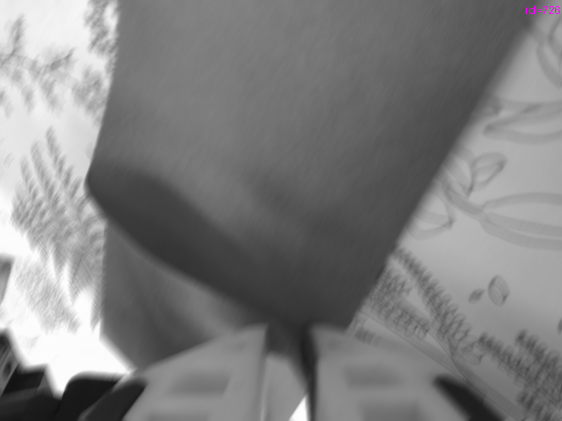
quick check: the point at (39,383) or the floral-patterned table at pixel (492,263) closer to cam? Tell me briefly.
I'd say the floral-patterned table at pixel (492,263).
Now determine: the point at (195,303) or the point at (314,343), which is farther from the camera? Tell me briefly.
It would be the point at (195,303).
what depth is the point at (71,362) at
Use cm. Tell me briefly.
About 21.5cm from the camera.
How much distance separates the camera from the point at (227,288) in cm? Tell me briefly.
Roughly 9.7cm from the viewpoint.
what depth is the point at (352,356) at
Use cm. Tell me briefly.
Looks like 7.1cm.
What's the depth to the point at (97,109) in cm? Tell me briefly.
About 11.5cm.
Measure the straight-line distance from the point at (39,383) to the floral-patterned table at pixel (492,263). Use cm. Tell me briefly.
The distance is about 16.5cm.
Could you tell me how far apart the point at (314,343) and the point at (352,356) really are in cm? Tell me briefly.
They're about 1.0cm apart.
